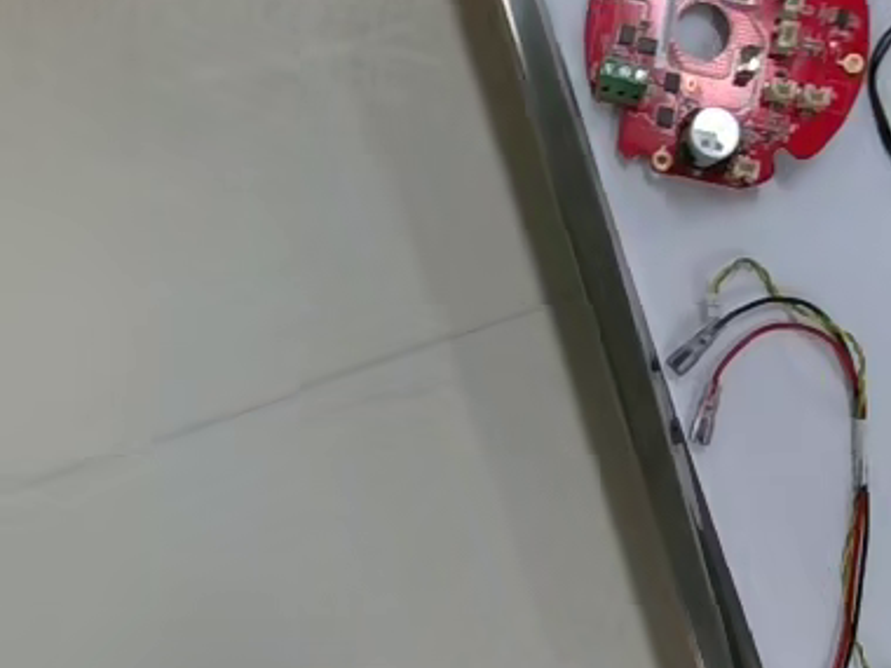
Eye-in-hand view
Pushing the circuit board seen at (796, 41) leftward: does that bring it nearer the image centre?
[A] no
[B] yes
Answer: B
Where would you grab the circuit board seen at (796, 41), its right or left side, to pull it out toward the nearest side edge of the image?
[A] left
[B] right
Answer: B
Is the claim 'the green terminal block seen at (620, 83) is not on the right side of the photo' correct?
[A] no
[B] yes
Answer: A
